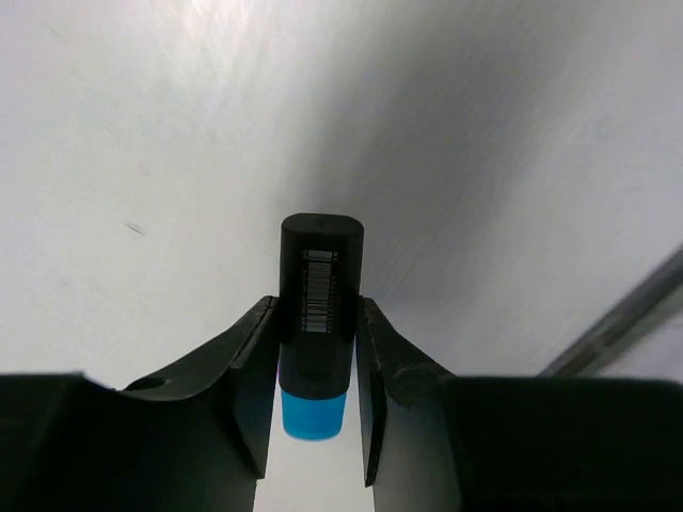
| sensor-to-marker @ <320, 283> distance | 0.129 metres. |
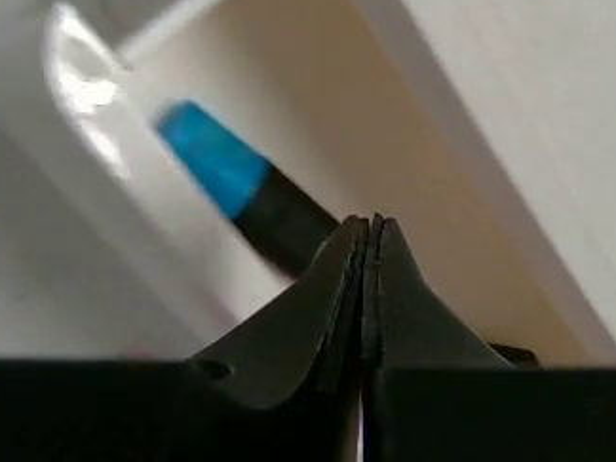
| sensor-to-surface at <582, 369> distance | 0.034 metres. |
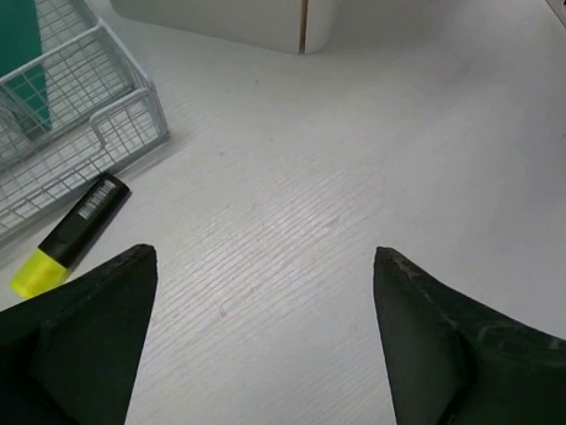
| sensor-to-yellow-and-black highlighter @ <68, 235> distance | 0.343 metres. |
